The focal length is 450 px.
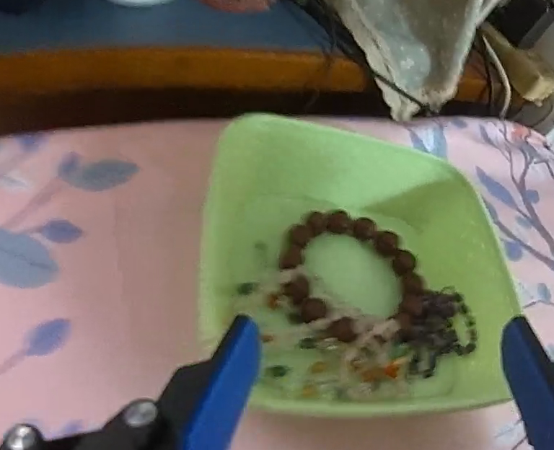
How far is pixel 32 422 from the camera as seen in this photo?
0.554 ft

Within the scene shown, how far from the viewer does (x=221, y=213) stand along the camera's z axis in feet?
0.72

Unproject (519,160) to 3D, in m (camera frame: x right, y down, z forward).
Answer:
(0.249, -0.069, 0.409)

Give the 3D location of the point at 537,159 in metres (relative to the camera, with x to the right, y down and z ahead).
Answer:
(0.284, -0.073, 0.425)

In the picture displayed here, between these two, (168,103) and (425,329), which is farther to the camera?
(168,103)

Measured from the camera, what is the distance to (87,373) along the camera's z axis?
0.629 feet

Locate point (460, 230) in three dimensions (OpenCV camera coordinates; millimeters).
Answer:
(121, 4, 277)

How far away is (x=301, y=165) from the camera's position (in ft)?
0.90

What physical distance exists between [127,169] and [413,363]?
207mm

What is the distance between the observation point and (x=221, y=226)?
21.8 centimetres

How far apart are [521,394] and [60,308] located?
0.676ft

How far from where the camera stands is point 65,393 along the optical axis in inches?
7.19

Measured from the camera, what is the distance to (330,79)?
0.35 meters

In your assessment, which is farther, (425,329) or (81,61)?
(81,61)

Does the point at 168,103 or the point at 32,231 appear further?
the point at 168,103

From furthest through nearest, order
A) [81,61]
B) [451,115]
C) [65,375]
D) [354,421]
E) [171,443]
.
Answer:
[451,115], [81,61], [354,421], [65,375], [171,443]

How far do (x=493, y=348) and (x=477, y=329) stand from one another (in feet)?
0.06

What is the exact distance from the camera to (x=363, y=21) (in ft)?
1.10

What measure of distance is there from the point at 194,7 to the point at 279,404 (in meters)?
0.29

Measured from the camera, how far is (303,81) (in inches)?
13.37

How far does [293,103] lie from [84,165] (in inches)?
6.89

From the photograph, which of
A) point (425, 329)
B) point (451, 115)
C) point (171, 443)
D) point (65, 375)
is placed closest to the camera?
point (171, 443)

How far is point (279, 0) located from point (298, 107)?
10.4cm
